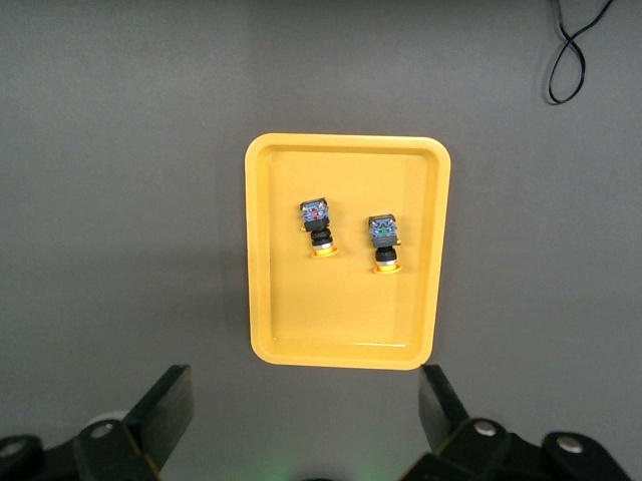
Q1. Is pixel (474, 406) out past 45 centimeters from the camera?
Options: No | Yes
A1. Yes

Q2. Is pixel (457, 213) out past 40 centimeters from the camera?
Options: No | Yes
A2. Yes

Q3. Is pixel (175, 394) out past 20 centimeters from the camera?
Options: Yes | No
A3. No

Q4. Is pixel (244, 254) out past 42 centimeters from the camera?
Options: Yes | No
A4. Yes

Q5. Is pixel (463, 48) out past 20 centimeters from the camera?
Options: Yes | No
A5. Yes

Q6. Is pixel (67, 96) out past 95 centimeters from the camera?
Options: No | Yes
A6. No

